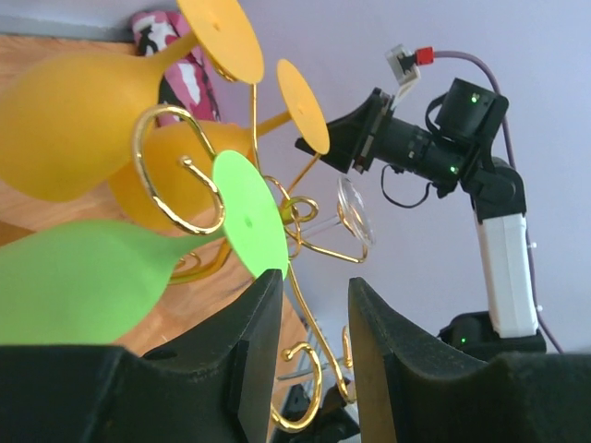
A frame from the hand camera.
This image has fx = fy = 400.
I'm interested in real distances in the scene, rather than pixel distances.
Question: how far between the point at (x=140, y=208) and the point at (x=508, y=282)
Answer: Approximately 43.3 cm.

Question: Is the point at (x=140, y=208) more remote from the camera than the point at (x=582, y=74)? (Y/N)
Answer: N

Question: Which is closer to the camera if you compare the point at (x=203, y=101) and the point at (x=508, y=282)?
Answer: the point at (x=508, y=282)

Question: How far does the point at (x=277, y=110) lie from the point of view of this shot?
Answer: Approximately 83.2 cm.

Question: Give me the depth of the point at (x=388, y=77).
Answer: Depth: 75.6 cm.

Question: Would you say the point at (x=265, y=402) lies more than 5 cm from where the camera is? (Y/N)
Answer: Y

